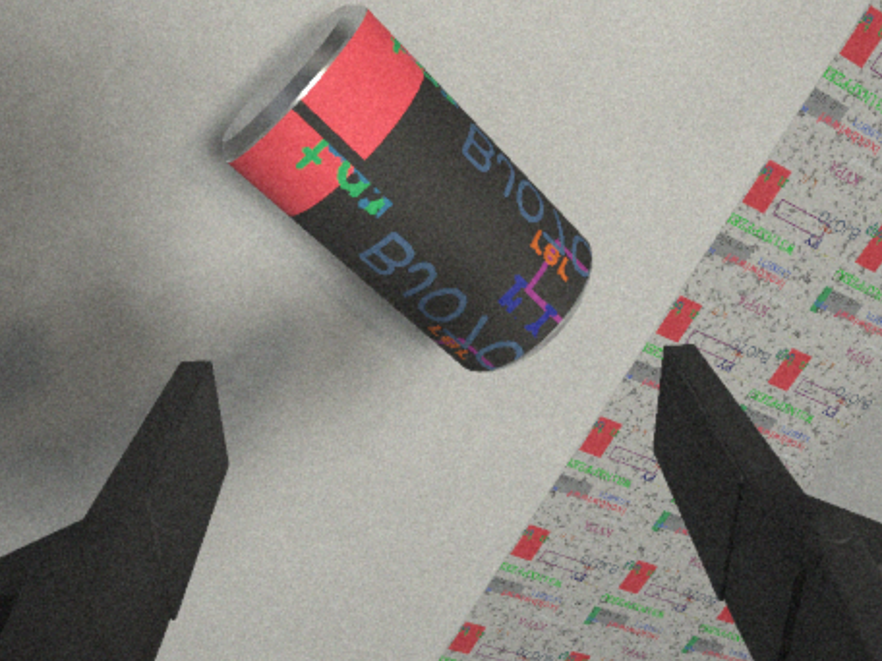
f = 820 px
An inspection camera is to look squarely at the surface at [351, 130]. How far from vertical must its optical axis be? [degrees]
10°
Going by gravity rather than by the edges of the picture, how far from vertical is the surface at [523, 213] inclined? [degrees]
42°
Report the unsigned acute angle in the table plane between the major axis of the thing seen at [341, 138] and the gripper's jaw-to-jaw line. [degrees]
48°
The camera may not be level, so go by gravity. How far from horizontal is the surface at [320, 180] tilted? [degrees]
21°
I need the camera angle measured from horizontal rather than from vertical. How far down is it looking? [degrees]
62°
